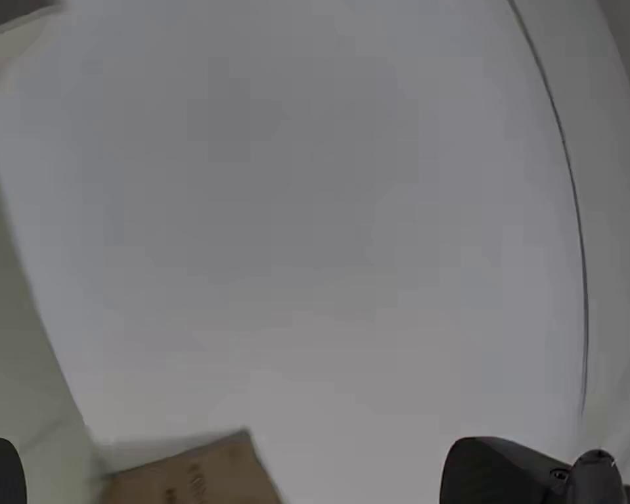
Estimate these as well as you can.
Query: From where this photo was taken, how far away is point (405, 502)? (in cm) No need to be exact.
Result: 138 cm
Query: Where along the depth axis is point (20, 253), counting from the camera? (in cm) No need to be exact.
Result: 82 cm
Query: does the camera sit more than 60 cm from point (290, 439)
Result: Yes
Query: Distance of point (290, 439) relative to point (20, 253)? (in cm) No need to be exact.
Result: 106 cm
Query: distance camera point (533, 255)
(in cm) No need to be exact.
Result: 168 cm
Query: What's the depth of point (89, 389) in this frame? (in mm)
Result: 913 mm
